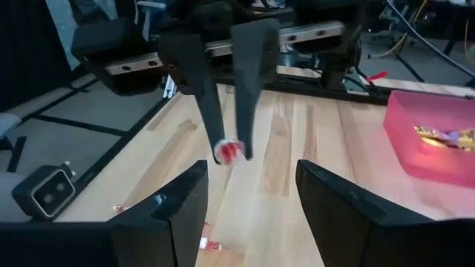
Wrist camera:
Q1. Does the shallow pink plastic bin @ (442, 164) lie left or right of the jaws?
A1. Right

Q2. What forward advance puts the fingertips level with the shallow pink plastic bin @ (442, 164) in centimetres?
A2. 21.1 centimeters

